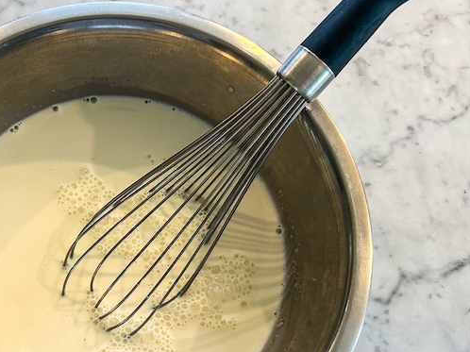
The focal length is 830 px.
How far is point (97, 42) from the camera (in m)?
0.494
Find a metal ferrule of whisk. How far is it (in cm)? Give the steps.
Pixel: (306, 73)
Opposite edges: (286, 58), (325, 88)
Span in the image = √((325 - 286)² + (88 - 58)²) = 49 px
True span ≈ 2.3 cm
Distance from the camera = focal length · true span / span in the image = 830 · 2.3 / 49 = 39.0 cm
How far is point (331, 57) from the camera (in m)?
0.397
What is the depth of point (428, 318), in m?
0.523
